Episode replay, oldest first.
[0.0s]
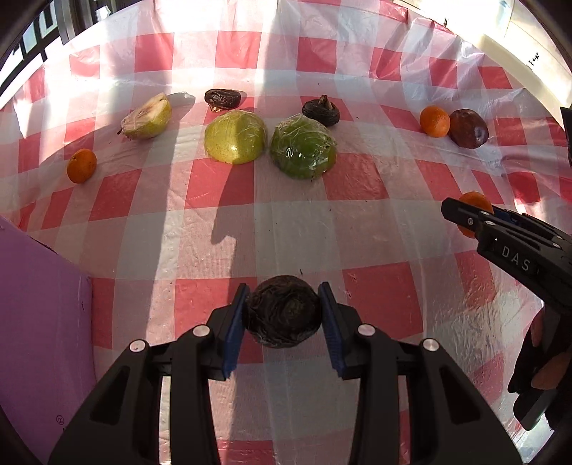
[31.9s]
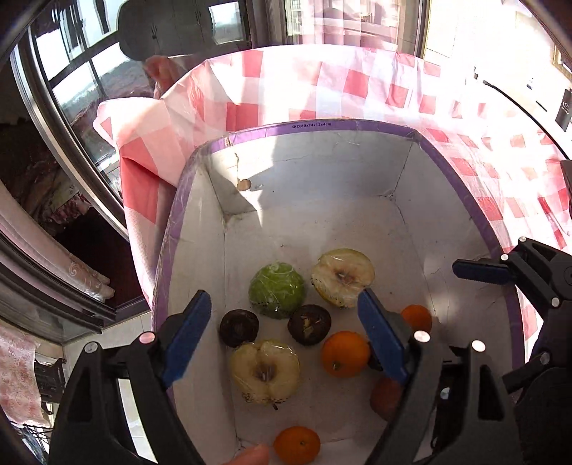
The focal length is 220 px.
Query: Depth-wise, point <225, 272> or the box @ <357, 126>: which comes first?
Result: The box @ <357, 126>.
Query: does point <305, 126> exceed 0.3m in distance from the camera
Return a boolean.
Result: False
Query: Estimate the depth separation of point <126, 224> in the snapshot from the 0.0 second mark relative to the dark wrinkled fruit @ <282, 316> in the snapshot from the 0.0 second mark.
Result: About 0.058m.
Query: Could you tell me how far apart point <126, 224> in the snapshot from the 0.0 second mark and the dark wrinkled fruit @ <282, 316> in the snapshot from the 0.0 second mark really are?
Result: About 0.153m.
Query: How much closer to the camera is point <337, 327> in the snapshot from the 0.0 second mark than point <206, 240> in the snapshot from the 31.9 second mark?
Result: 0.129m.
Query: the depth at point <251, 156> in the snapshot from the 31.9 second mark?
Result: About 0.224m.
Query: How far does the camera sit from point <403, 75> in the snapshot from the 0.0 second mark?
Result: About 0.240m.
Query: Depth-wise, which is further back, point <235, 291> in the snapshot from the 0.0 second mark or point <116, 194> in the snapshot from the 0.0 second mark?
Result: Point <116, 194> in the snapshot from the 0.0 second mark.
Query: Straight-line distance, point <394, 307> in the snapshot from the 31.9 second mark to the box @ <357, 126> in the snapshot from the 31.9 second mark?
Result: About 0.202m.
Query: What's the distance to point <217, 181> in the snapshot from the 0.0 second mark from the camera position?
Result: About 0.173m.
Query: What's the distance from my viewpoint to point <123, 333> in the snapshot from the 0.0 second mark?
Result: About 0.115m.
